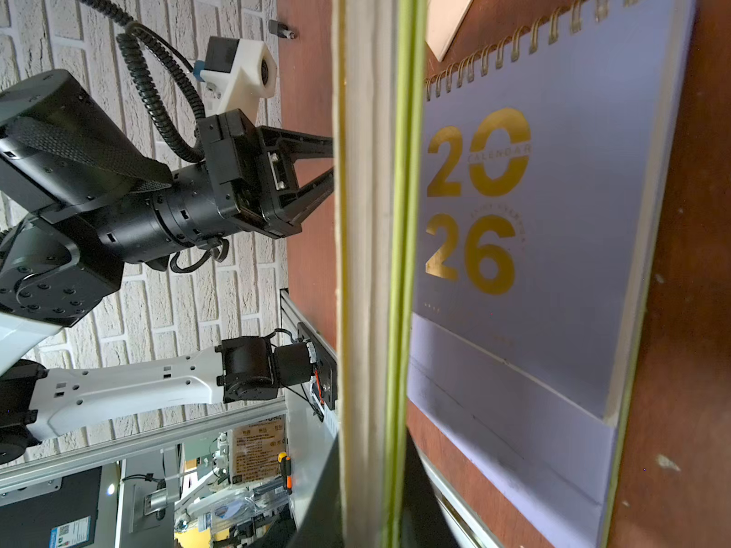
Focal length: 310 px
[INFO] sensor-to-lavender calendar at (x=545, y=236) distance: 12.9 cm
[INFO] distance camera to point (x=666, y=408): 10.7 cm
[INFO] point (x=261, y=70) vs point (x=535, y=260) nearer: point (x=535, y=260)
